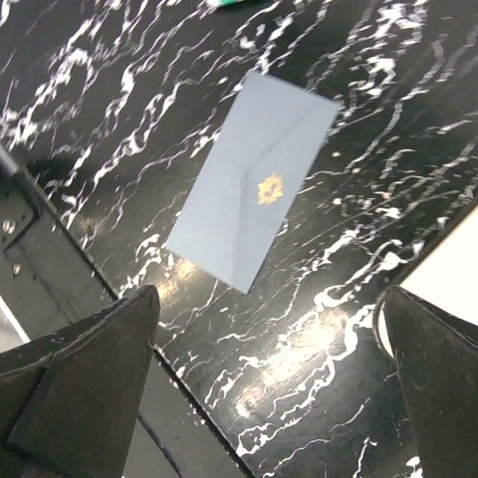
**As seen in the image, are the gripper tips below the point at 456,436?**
no

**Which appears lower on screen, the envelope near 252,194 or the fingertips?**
the fingertips

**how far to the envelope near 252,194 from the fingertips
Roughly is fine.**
0.28 metres

